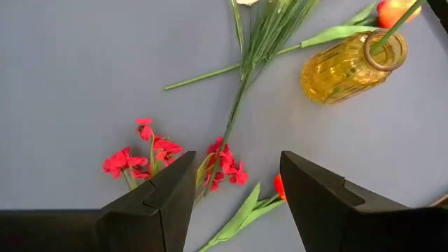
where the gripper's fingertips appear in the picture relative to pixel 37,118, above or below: Below
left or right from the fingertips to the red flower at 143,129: Left
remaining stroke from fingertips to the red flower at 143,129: 0.153m
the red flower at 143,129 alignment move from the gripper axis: Left: 0.104m; down: 0.046m
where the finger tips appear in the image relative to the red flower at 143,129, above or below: Below
